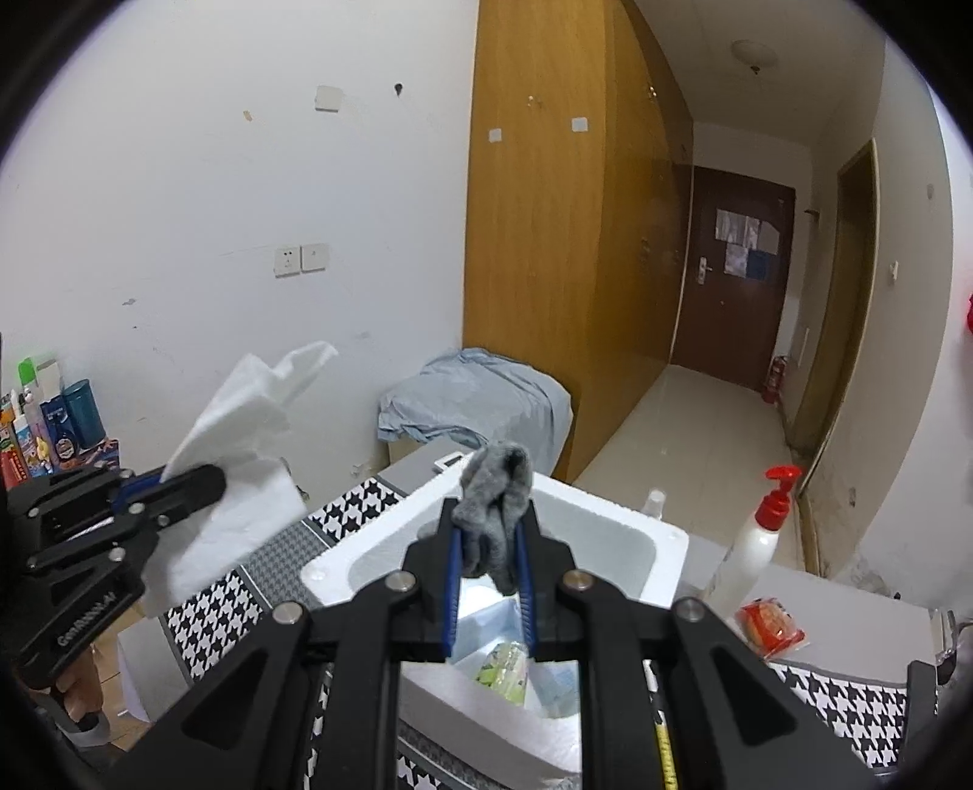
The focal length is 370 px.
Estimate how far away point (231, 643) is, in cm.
24.9
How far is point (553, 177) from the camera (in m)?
1.13
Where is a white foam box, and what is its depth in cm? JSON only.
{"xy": [481, 722], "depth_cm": 11.3}
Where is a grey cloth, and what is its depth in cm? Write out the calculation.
Position in the image: (471, 396)
Endpoints: (394, 387), (570, 423)
Span in pixels = sqrt((570 - 394)^2 + (423 - 387)^2) = 180 px
True span ≈ 67.8 cm
Depth = focal length * true span / span in pixels = 370 * 67.8 / 180 = 139.4 cm
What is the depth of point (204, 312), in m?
0.74
